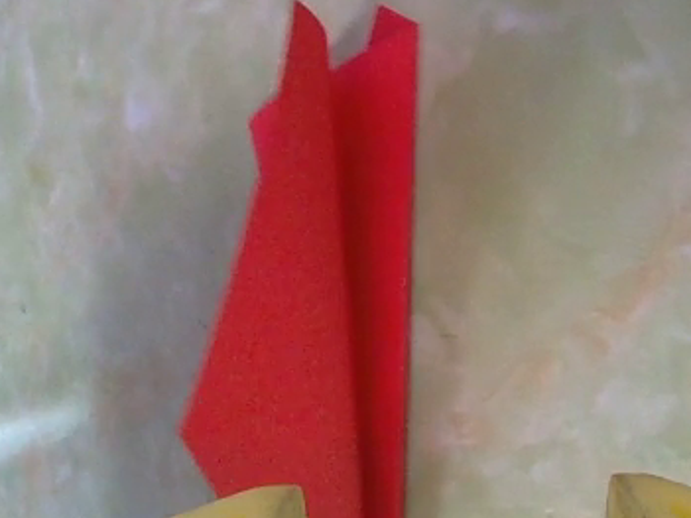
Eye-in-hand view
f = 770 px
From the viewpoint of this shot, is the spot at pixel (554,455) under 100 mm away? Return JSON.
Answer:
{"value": false}
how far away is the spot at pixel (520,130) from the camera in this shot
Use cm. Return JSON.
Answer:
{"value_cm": 17.6}
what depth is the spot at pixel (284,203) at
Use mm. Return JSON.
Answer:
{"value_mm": 214}
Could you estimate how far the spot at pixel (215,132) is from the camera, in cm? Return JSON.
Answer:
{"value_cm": 27.2}
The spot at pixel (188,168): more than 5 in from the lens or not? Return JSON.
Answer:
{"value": true}
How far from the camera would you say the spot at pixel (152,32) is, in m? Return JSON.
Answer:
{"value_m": 0.292}
